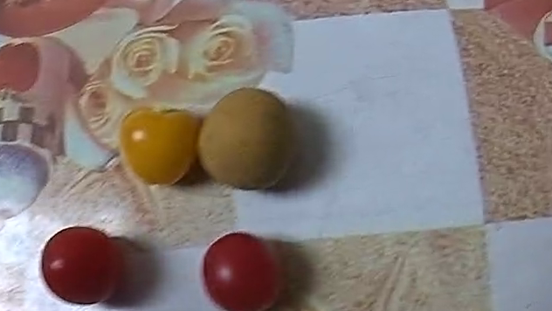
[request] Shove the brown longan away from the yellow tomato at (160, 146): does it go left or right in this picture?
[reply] Right
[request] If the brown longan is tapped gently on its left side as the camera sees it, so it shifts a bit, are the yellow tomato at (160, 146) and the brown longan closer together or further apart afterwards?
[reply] Further apart
